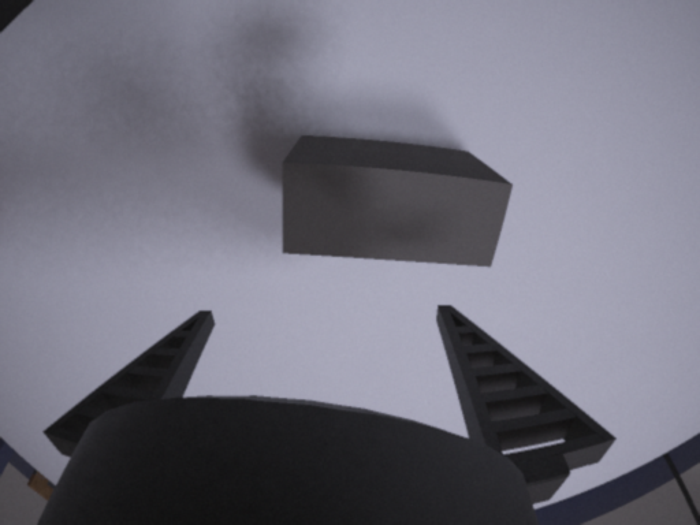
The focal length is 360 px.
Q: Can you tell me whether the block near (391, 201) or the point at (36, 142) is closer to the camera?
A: The block near (391, 201).
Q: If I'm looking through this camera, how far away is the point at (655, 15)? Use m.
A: Somewhere near 0.145m.
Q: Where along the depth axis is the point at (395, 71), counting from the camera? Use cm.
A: I'd estimate 18.3cm.
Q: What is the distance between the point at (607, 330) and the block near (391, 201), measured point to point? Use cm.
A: Just about 28.5cm.
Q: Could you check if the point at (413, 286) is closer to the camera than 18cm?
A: no
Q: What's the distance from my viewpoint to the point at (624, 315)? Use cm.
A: About 27.7cm from the camera.
